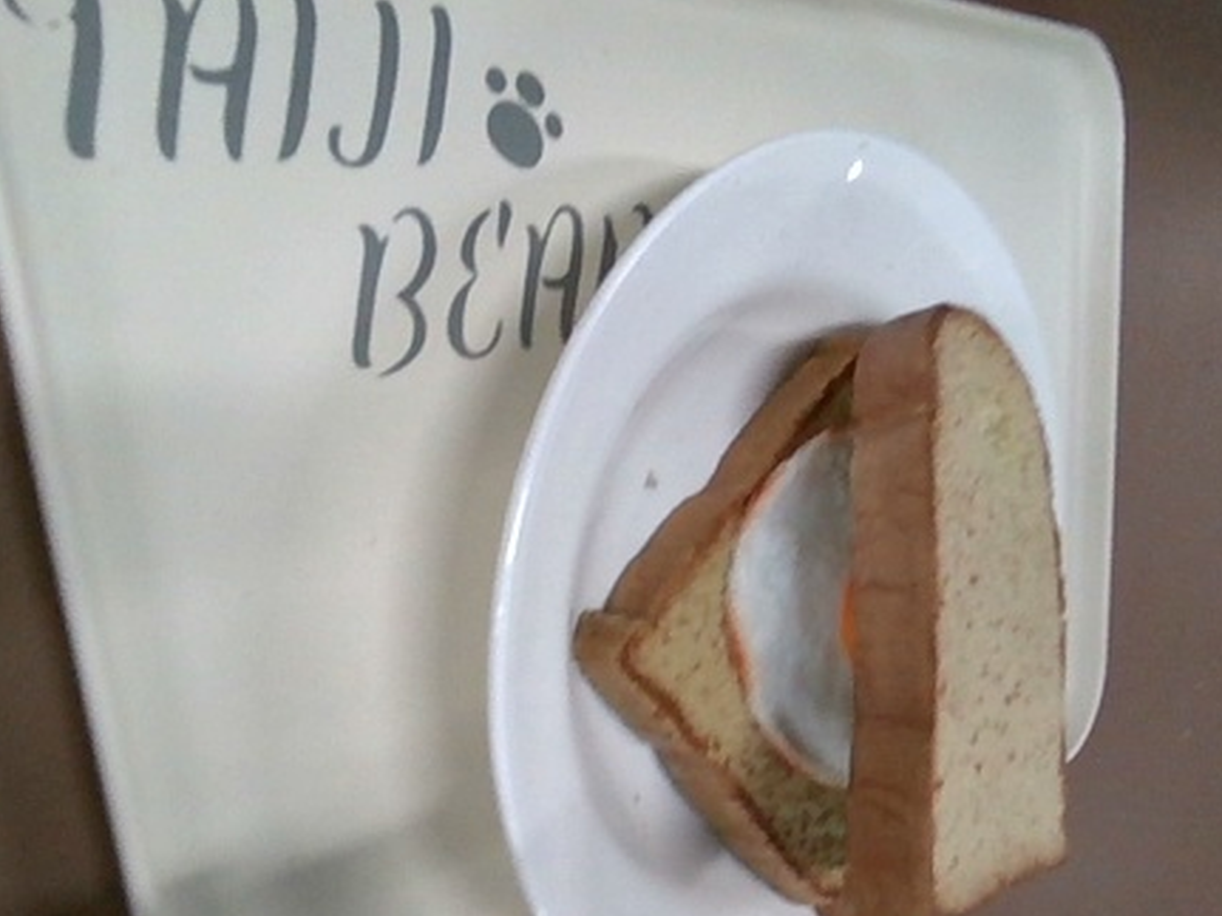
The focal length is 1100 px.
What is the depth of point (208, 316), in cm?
19.2
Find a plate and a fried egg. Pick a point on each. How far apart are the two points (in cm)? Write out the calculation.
Plate: at (633, 843), depth ≈ 26.6 cm
Fried egg: at (789, 602), depth ≈ 26.7 cm
Offset across the image ≈ 7.0 cm
Depth offset = 26.7 - 26.6 = 0.1 cm
Distance = sqrt(offset across the image^2 + depth offset^2) = sqrt(7.0^2 + 0.1^2) = 7.0 cm
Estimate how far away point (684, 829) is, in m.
0.288
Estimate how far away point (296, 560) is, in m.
0.209
